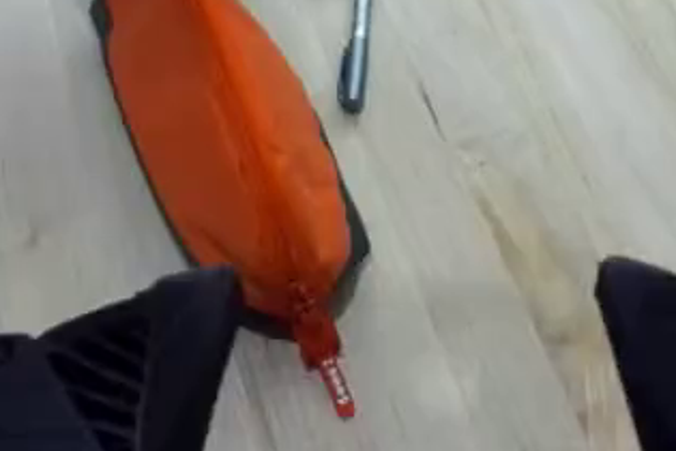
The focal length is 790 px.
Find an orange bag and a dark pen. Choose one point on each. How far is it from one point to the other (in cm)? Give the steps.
Orange bag: at (237, 157), depth ≈ 30.6 cm
Dark pen: at (355, 52), depth ≈ 43.7 cm
Difference across the image ≈ 7.9 cm
Depth difference = 43.7 − 30.6 = 13.1 cm
Distance = √(difference across the image² + depth difference²) = √(7.9² + 13.1²) = 15.3 cm
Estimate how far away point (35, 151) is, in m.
0.397
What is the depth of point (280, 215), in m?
0.310
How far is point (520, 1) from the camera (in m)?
0.481
